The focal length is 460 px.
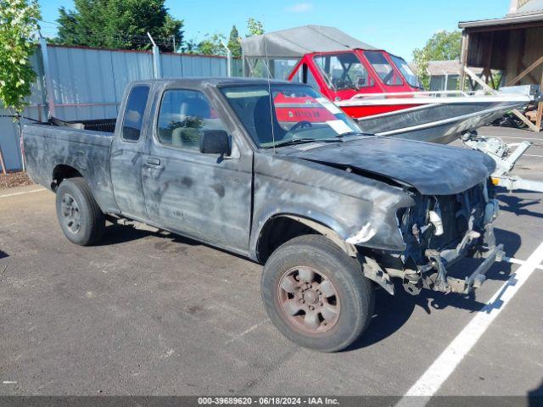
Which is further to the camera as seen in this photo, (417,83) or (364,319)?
(417,83)

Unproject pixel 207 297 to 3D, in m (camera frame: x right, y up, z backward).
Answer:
(-0.60, -0.88, -4.34)

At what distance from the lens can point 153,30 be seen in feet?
117

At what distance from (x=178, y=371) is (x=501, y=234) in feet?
15.2

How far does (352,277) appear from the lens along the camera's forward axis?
3152 millimetres

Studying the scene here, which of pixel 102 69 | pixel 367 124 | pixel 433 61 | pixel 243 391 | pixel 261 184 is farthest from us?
pixel 433 61

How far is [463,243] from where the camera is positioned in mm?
3627

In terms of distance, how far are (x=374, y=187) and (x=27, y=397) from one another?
8.61ft

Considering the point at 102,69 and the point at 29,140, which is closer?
the point at 29,140

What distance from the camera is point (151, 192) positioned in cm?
451

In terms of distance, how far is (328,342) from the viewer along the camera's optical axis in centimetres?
335

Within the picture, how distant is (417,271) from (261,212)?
4.05 ft

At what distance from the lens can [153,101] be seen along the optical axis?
15.0 feet

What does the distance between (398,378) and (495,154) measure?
4.31m

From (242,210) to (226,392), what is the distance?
4.64ft

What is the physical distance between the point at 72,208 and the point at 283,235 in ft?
10.1

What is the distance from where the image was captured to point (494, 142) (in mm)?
6492

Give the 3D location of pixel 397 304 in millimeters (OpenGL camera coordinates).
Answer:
(1141, -918, -4184)

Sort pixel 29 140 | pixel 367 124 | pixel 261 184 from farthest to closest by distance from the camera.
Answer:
pixel 367 124
pixel 29 140
pixel 261 184

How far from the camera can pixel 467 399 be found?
2.93 metres

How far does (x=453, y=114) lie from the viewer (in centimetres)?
811

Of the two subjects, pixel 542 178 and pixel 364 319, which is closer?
pixel 364 319

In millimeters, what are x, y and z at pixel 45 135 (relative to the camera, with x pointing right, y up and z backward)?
(-2816, 851, -5754)
